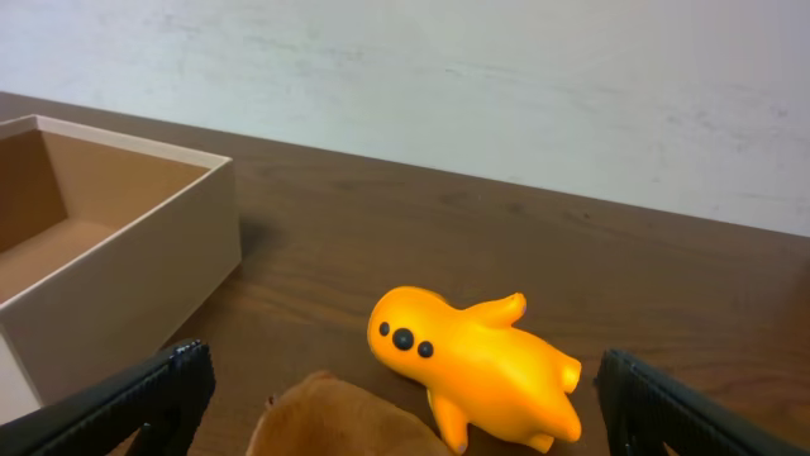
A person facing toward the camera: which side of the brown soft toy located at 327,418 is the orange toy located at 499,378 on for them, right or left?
left

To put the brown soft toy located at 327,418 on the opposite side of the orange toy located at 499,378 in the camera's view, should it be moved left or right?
right

